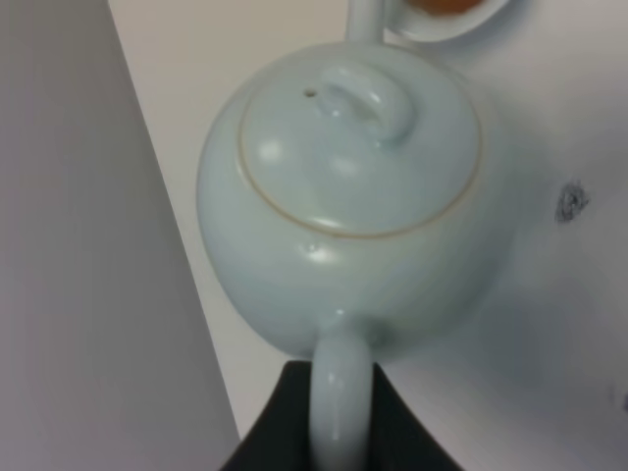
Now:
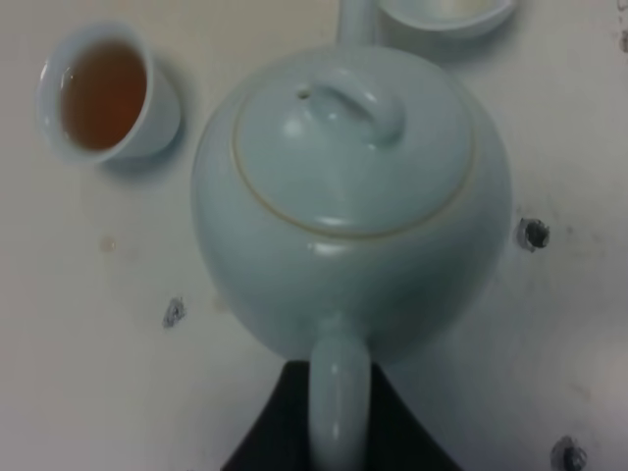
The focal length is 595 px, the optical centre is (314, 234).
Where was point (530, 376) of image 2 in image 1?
out of view
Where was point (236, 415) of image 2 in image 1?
out of view
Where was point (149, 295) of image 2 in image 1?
[525, 193]
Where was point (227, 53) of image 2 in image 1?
out of view
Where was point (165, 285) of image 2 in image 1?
[547, 175]
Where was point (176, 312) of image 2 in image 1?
[572, 206]
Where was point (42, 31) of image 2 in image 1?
out of view
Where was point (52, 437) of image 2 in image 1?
[426, 370]
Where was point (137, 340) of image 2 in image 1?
[520, 250]
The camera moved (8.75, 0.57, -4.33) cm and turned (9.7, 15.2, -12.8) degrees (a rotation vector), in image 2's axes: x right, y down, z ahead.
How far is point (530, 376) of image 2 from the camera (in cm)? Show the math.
In image 1: out of view, so can't triangulate
Estimated depth ≈ 20.0 cm
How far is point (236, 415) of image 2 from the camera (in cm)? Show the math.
In image 1: out of view, so can't triangulate
Estimated depth ≈ 24.4 cm
